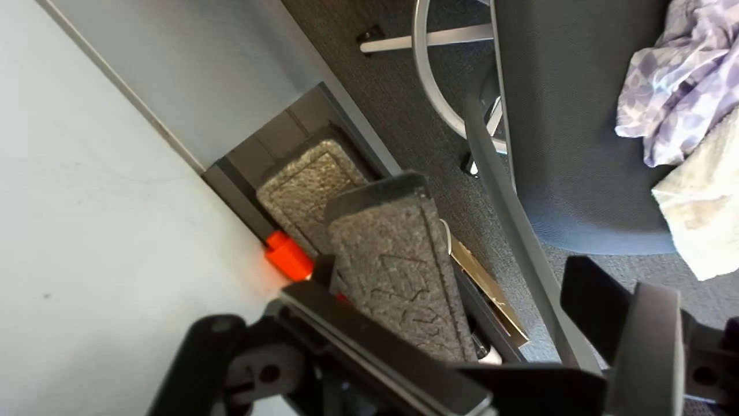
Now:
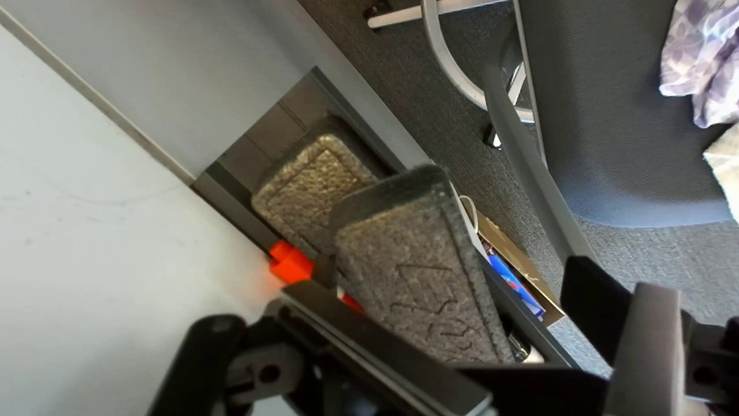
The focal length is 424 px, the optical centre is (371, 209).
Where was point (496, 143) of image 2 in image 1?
[473, 171]
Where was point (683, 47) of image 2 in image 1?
[636, 95]
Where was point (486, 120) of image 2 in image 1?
[465, 148]
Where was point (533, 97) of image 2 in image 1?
[507, 129]
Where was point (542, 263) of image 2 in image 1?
[509, 290]
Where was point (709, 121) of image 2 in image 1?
[656, 161]
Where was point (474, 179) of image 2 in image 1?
[450, 204]
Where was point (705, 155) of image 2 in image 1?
[653, 191]
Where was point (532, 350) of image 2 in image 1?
[491, 349]
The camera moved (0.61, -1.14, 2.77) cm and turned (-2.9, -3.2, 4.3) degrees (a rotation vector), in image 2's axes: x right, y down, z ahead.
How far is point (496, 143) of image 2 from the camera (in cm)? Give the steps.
Match in image 1: (473, 171)
Lens distortion: small
Without the rotation = (473, 171) rotated by (2.9, 3.2, -4.3) degrees = (495, 140)
Shift in y = 140 − 143 = -3 px, too small to triangulate
Depth by eye ≈ 107.2 cm
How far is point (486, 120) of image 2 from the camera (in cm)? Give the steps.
Match in image 1: (465, 148)
Lens distortion: small
Without the rotation = (465, 148) rotated by (2.9, 3.2, -4.3) degrees = (485, 117)
Shift in y = 117 − 120 = -3 px, too small to triangulate
Depth by eye ≈ 105.6 cm
